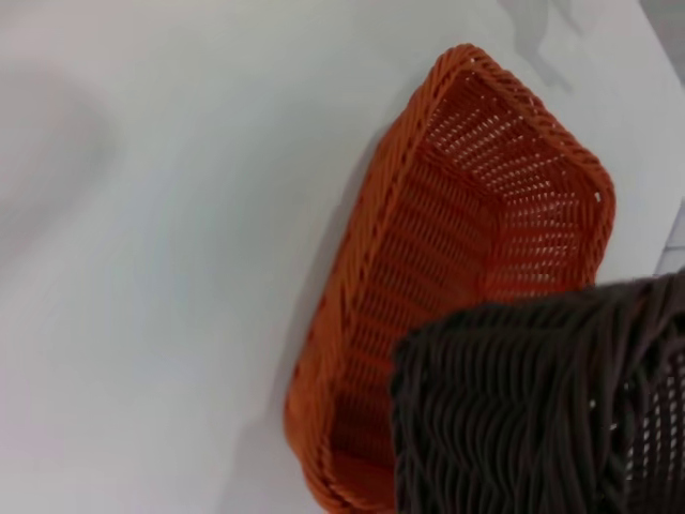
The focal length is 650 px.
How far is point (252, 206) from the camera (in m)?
0.409
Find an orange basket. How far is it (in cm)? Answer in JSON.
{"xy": [471, 236], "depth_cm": 52.1}
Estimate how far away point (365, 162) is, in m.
0.466
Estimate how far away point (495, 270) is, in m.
0.530
